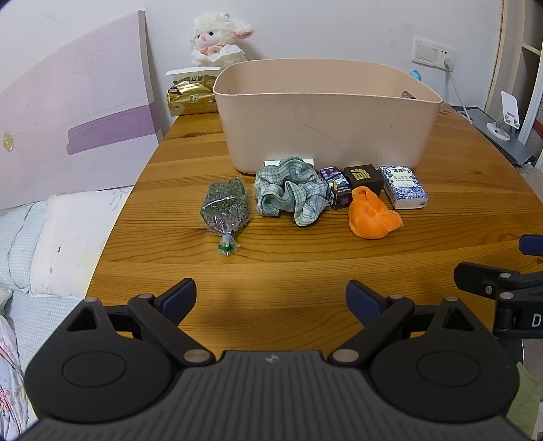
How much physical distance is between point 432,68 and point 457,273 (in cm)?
77.7

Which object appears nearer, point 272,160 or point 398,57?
point 272,160

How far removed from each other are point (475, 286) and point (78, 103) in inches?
36.05

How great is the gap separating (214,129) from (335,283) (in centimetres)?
34.8

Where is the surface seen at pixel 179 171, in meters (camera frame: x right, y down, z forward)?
(-0.136, -0.072, 0.349)

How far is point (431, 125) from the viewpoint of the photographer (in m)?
0.258

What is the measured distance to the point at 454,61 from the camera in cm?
53.5

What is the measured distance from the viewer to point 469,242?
0.230 metres

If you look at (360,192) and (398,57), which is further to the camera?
(398,57)

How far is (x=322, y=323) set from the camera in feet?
0.629

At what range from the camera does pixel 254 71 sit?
14.74 inches

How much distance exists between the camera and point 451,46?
50.4 cm

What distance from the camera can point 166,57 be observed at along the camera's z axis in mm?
562

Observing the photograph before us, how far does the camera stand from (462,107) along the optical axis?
2.029 feet

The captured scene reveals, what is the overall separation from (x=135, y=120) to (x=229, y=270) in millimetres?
594

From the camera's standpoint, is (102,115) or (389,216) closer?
(389,216)

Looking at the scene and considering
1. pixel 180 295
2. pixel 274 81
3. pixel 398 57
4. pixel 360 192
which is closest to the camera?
pixel 180 295

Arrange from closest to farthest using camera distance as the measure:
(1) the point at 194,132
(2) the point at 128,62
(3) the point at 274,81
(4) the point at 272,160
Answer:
(4) the point at 272,160, (3) the point at 274,81, (1) the point at 194,132, (2) the point at 128,62

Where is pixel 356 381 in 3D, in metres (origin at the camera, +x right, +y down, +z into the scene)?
(0.020, 0.038, 0.049)

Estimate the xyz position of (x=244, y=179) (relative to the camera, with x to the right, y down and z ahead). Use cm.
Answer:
(-3.5, -5.1, 32.2)

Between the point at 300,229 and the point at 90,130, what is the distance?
0.732 meters

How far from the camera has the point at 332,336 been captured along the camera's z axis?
18.3cm

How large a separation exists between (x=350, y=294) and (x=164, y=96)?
0.752m
